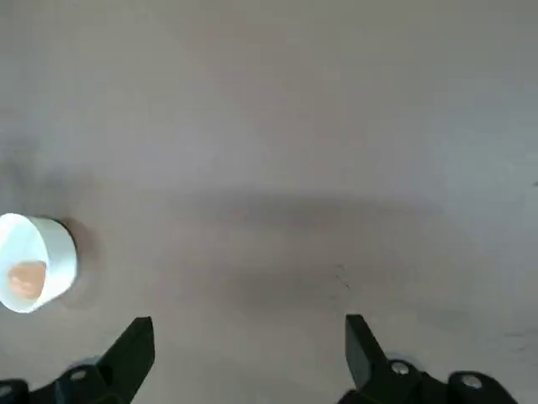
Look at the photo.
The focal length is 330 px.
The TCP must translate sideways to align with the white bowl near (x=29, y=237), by 0.30 metres to the left.
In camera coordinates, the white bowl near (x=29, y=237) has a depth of 0.42 metres.
